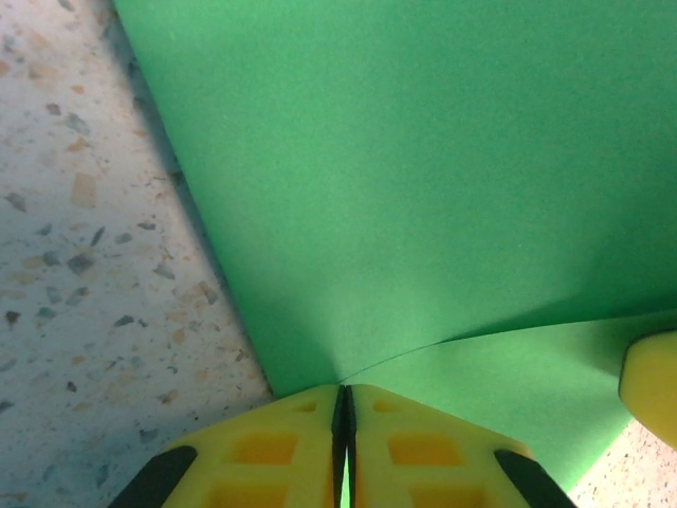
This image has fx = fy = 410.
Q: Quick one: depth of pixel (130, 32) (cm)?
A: 6.2cm
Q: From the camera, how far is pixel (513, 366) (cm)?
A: 11.4cm
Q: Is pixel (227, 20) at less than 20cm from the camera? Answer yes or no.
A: Yes
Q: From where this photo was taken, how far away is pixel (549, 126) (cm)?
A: 9.5cm
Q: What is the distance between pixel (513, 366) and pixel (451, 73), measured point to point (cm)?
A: 7.9cm
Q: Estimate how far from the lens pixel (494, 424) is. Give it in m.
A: 0.113m
